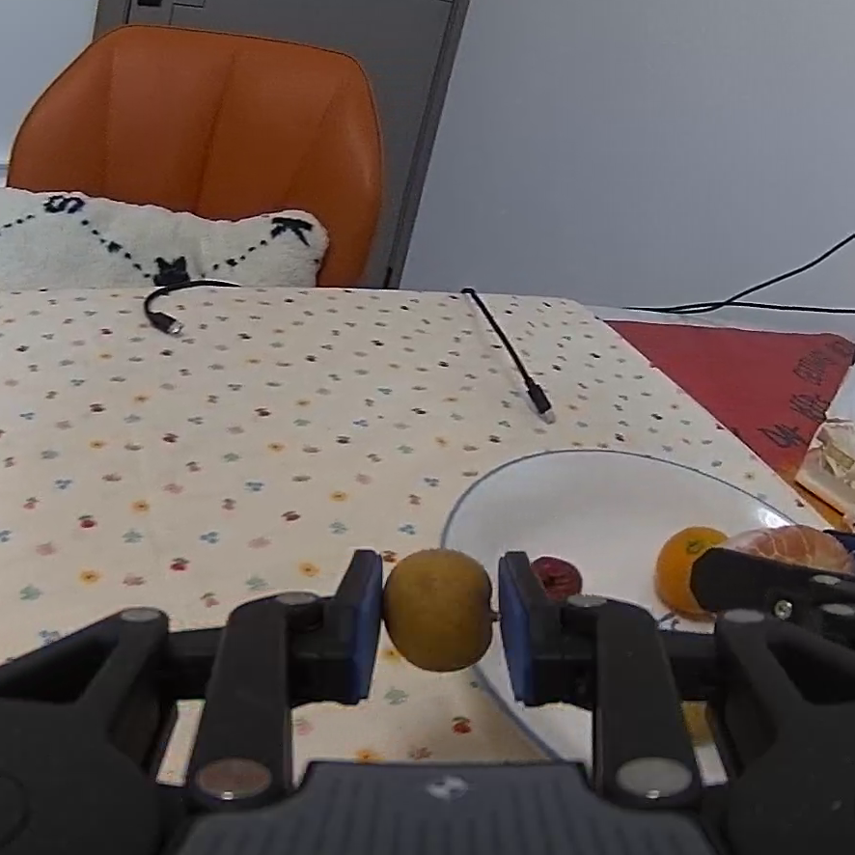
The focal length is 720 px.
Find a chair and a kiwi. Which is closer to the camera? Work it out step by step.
Chair: at (202, 139), depth ≈ 84.2 cm
Kiwi: at (439, 607), depth ≈ 13.1 cm
Comparison: 13.1 < 84.2
Answer: kiwi
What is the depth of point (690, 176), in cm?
111.1
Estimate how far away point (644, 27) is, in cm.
115.7
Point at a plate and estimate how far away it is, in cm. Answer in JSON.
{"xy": [606, 497], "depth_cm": 33.6}
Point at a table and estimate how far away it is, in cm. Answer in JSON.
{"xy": [66, 429], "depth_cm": 31.8}
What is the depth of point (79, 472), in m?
0.295
